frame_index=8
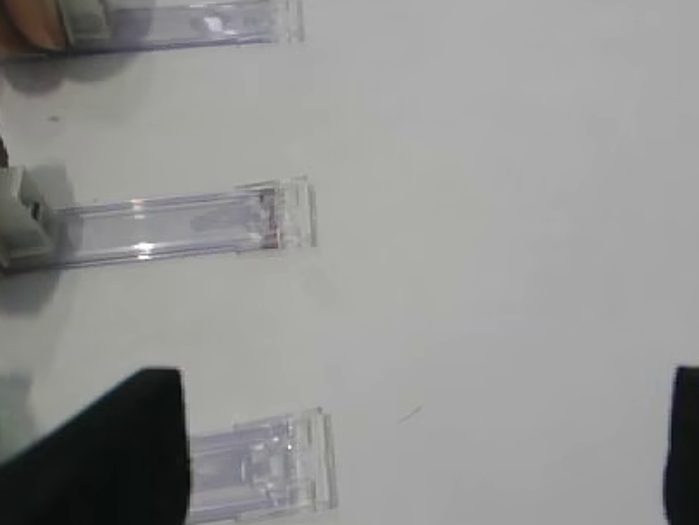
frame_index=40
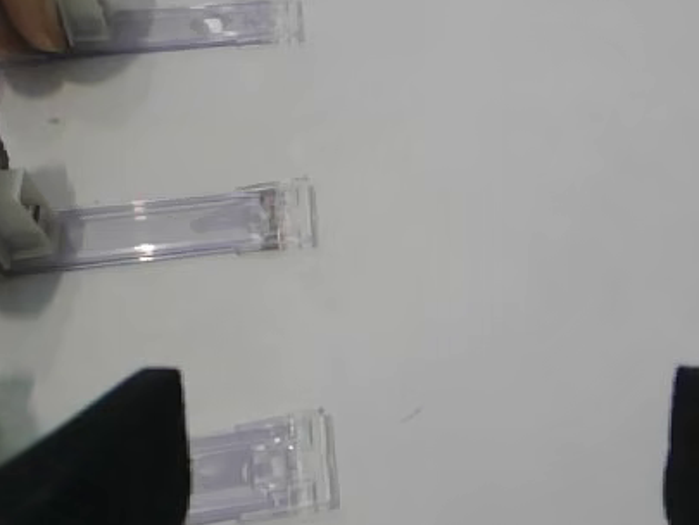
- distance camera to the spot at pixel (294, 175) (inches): 16.9
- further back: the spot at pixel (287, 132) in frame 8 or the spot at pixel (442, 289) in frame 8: spot at pixel (287, 132) in frame 8
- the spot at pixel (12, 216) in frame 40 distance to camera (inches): 15.0
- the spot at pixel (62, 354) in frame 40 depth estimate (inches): 15.0
